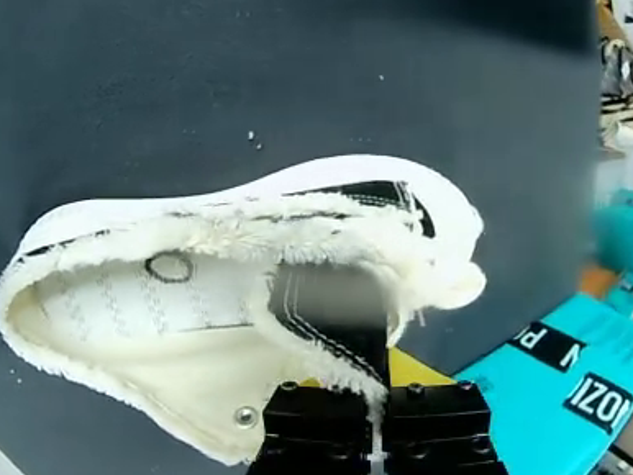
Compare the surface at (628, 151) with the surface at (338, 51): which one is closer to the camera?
Between the surface at (628, 151) and the surface at (338, 51), the lens is nearest to the surface at (338, 51).
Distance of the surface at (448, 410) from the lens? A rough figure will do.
The camera is separated from the surface at (448, 410) by 7cm.
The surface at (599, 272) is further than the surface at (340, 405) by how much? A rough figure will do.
In this image, the surface at (599, 272) is behind the surface at (340, 405) by roughly 106cm.
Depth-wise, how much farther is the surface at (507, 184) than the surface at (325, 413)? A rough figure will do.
The surface at (507, 184) sits deeper in the scene than the surface at (325, 413), by 17cm.
